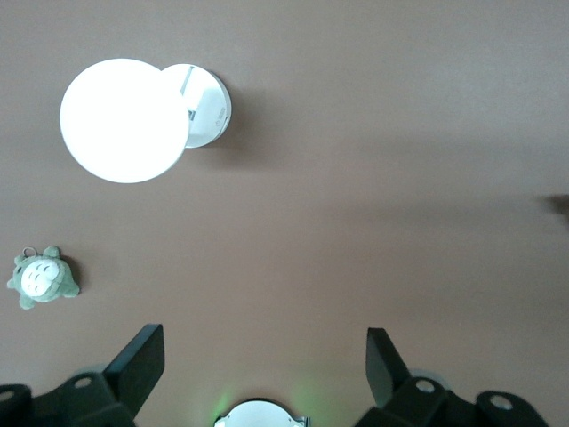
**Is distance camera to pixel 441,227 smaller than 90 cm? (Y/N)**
Y

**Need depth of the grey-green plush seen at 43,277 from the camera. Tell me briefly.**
Looks like 56.7 cm.

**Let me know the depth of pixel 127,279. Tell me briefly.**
Depth: 62.9 cm.

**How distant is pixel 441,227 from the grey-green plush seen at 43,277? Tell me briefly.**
About 66.9 cm.

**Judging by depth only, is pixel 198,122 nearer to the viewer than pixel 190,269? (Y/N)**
Y

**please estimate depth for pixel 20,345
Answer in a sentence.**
I'd estimate 68.5 cm.

